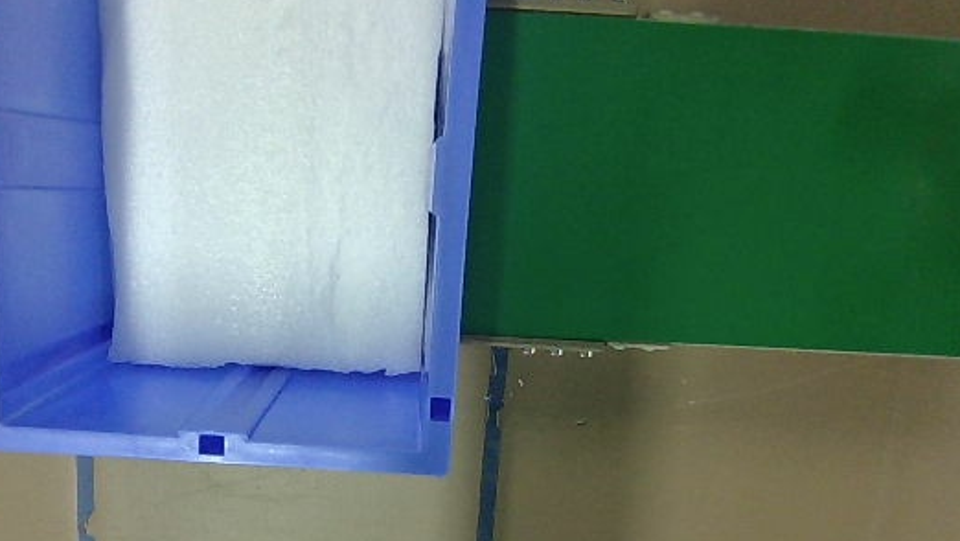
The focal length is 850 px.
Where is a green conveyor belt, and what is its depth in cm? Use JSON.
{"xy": [686, 183], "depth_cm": 40.2}
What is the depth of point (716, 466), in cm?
50.7
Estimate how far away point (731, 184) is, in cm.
40.2
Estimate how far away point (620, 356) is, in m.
0.493
